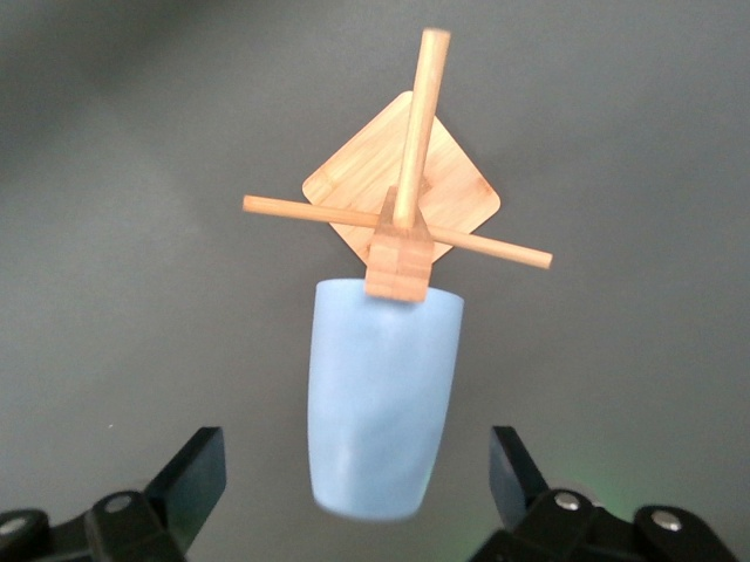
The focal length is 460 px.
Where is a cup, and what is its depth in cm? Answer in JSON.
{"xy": [381, 354], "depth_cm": 20.4}
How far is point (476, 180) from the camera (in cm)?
48.8
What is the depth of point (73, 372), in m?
0.578
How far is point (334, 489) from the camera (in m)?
0.212
